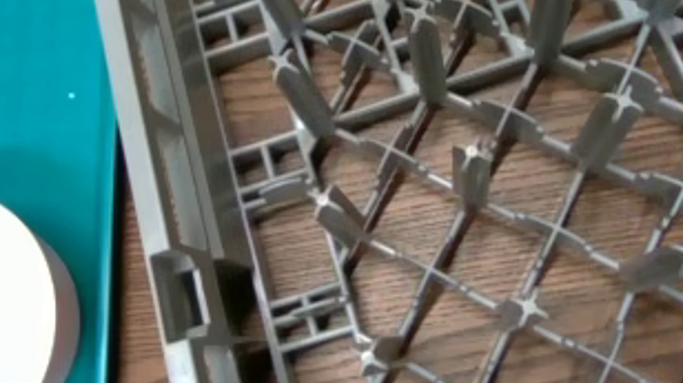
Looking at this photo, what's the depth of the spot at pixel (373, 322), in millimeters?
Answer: 321 mm
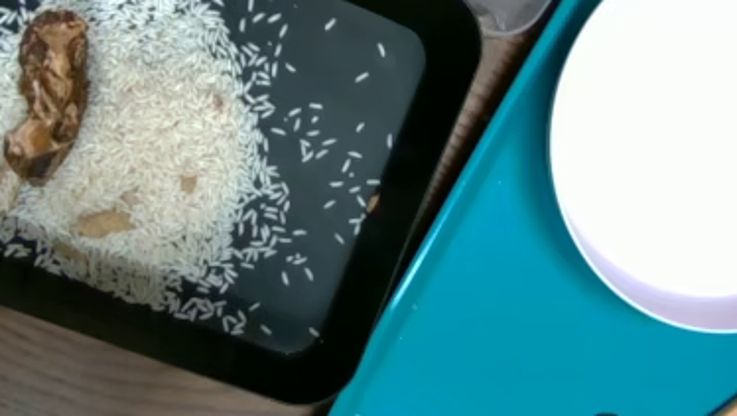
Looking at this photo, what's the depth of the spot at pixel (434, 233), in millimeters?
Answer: 307 mm
